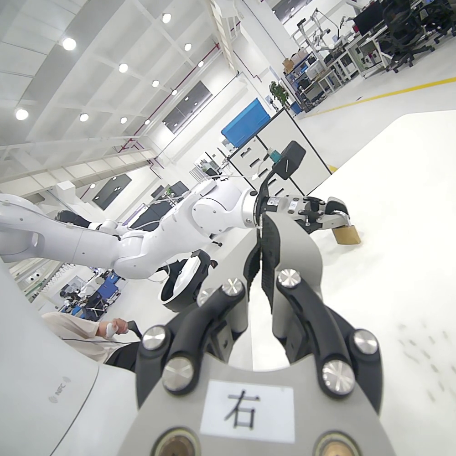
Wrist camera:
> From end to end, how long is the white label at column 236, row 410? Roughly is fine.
0.02 meters.
